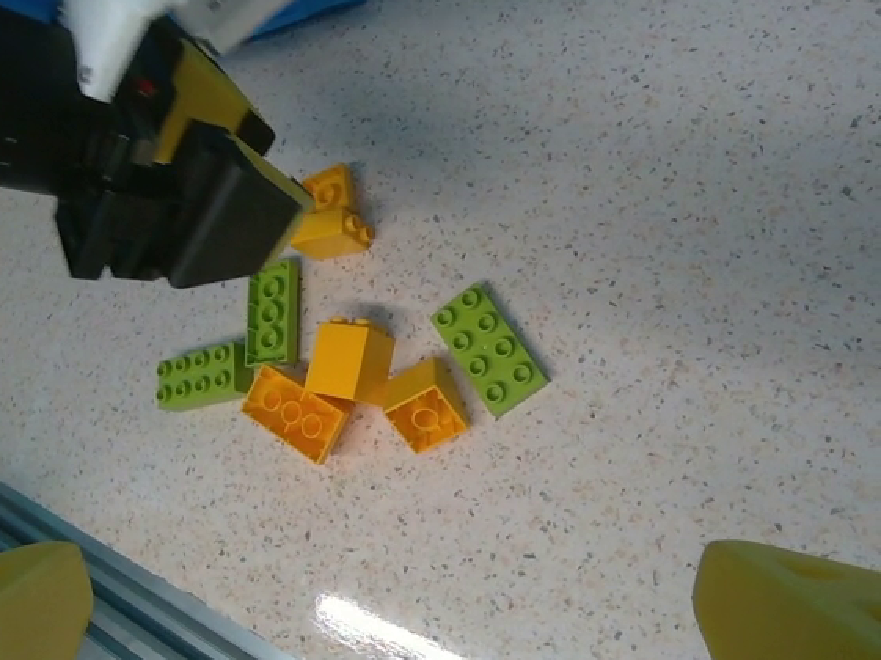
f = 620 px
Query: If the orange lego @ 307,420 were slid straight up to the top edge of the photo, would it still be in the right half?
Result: no
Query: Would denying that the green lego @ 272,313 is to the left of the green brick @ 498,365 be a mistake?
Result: yes
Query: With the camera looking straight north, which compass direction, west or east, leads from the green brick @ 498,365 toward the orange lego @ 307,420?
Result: west
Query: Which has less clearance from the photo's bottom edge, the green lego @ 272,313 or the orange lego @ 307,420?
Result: the orange lego
